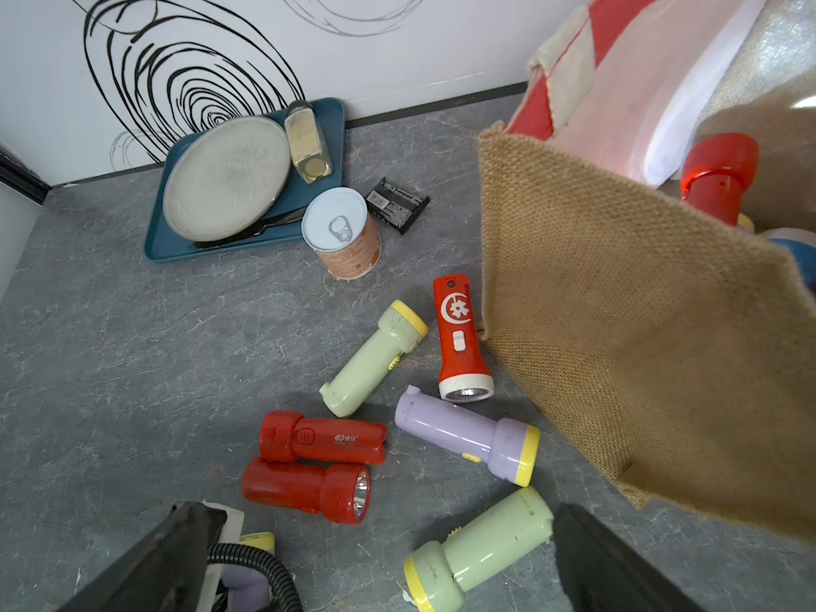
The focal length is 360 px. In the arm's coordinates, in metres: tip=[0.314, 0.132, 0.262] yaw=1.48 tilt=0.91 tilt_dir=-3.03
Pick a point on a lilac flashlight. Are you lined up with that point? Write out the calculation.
Lilac flashlight: pixel (501, 444)
Going straight down, the gripper lands at: (454, 502)
Gap right in the image ≈ 0.044 m
Gap up in the image ≈ 0.040 m
Image right, in the arm's axes = (cos(yaw), sin(yaw)) = (cos(1.48), sin(1.48)) = (0.091, 0.996)
Image up, in the arm's axes = (-sin(yaw), cos(yaw)) = (-0.996, 0.091)
Move = gap right · image right + gap up · image up = 0.044 · (0.091, 0.996) + 0.040 · (-0.996, 0.091) = (-0.036, 0.047) m
New position = tip + move = (0.314, 0.132) + (-0.036, 0.047) = (0.278, 0.179) m
Length of the move = √((-0.036)² + 0.047²) = 0.059 m
Lined up (within 0.02 m)? 0.059 ≥ 0.02, so no
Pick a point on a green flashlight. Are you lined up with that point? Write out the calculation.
Green flashlight: pixel (444, 568)
Going straight down, the gripper lands at: (454, 502)
Gap right in the image ≈ -0.007 m
Gap up in the image ≈ -0.042 m
Image right, in the arm's axes = (cos(yaw), sin(yaw)) = (cos(1.48), sin(1.48)) = (0.091, 0.996)
Image up, in the arm's axes = (-sin(yaw), cos(yaw)) = (-0.996, 0.091)
Move = gap right · image right + gap up · image up = -0.007 · (0.091, 0.996) + (-0.042) · (-0.996, 0.091) = (0.041, -0.011) m
New position = tip + move = (0.314, 0.132) + (0.041, -0.011) = (0.355, 0.121) m
Length of the move = √(0.041² + (-0.011)²) = 0.042 m
Lined up (within 0.02 m)? 0.042 ≥ 0.02, so no
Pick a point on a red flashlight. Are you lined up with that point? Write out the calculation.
Red flashlight: pixel (465, 377)
Going straight down, the gripper lands at: (454, 502)
Gap right in the image ≈ 0.020 m
Gap up in the image ≈ 0.091 m
Image right, in the arm's axes = (cos(yaw), sin(yaw)) = (cos(1.48), sin(1.48)) = (0.091, 0.996)
Image up, in the arm's axes = (-sin(yaw), cos(yaw)) = (-0.996, 0.091)
Move = gap right · image right + gap up · image up = 0.020 · (0.091, 0.996) + 0.091 · (-0.996, 0.091) = (-0.089, 0.028) m
New position = tip + move = (0.314, 0.132) + (-0.089, 0.028) = (0.225, 0.160) m
Length of the move = √((-0.089)² + 0.028²) = 0.093 m
Lined up (within 0.02 m)? 0.093 ≥ 0.02, so no
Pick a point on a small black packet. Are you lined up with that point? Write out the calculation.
Small black packet: pixel (394, 203)
Going straight down, the gripper lands at: (454, 502)
Gap right in the image ≈ -0.048 m
Gap up in the image ≈ 0.302 m
Image right, in the arm's axes = (cos(yaw), sin(yaw)) = (cos(1.48), sin(1.48)) = (0.091, 0.996)
Image up, in the arm's axes = (-sin(yaw), cos(yaw)) = (-0.996, 0.091)
Move = gap right · image right + gap up · image up = -0.048 · (0.091, 0.996) + 0.302 · (-0.996, 0.091) = (-0.305, -0.020) m
New position = tip + move = (0.314, 0.132) + (-0.305, -0.020) = (0.009, 0.112) m
Length of the move = √((-0.305)² + (-0.020)²) = 0.306 m
Lined up (within 0.02 m)? 0.306 ≥ 0.02, so no
